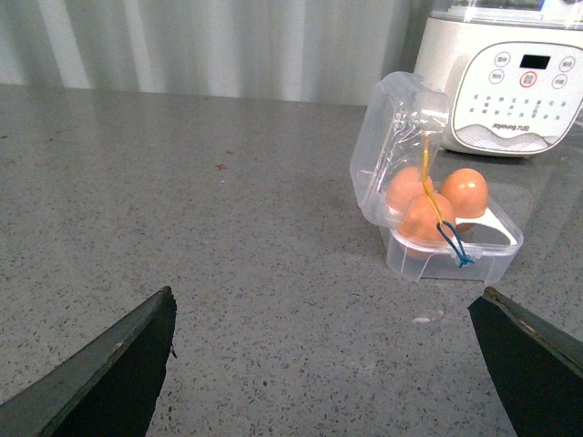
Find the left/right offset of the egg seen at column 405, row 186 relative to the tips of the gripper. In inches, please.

right by 2.7 inches

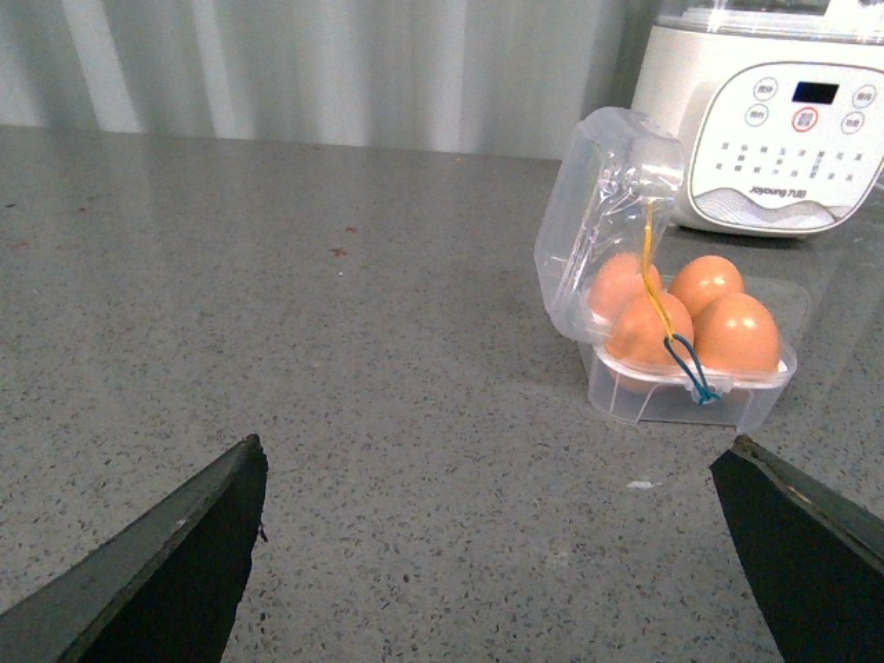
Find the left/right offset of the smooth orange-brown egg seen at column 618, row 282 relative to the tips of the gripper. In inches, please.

right by 2.8 inches

